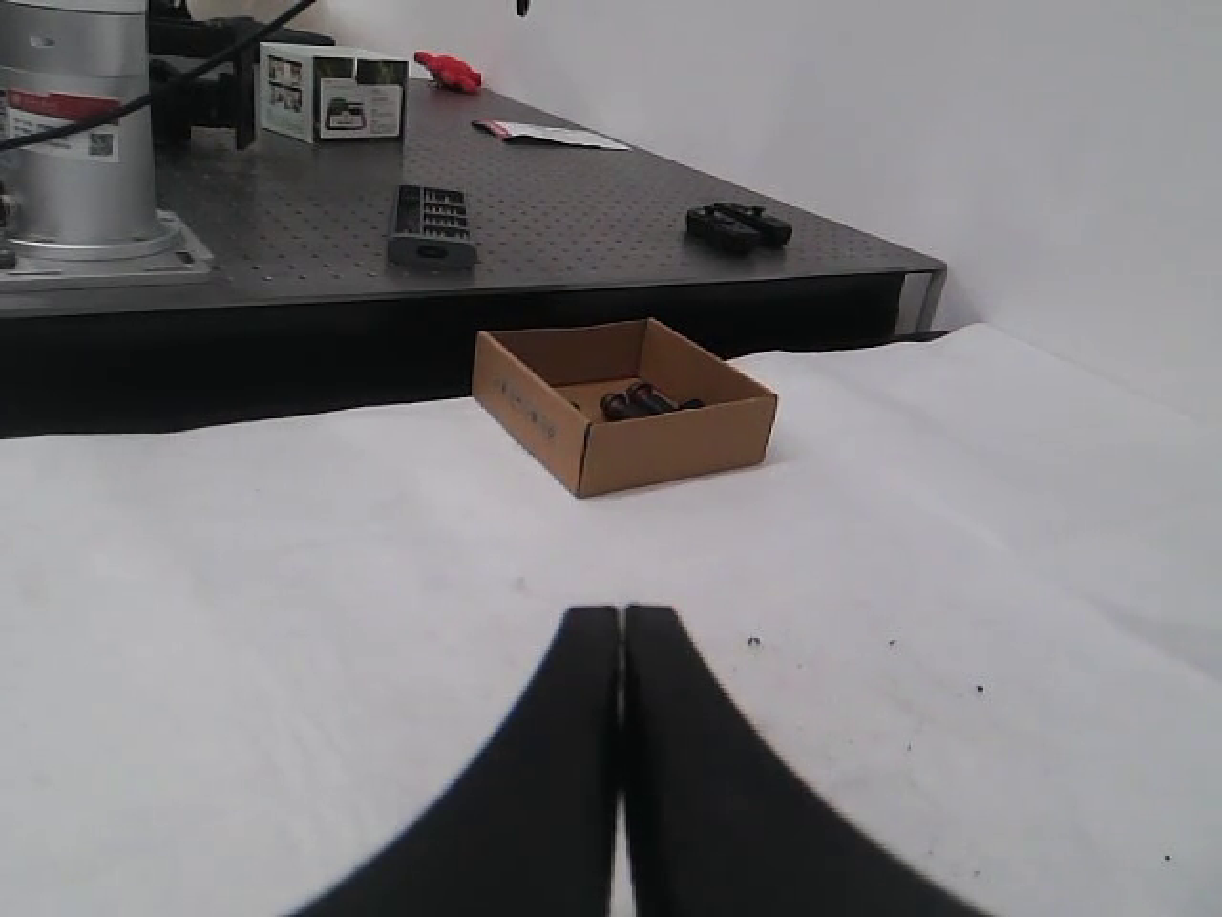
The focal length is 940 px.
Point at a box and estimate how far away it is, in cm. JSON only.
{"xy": [728, 428], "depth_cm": 60.4}
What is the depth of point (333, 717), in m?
0.373
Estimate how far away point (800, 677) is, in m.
0.437
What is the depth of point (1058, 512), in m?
0.631
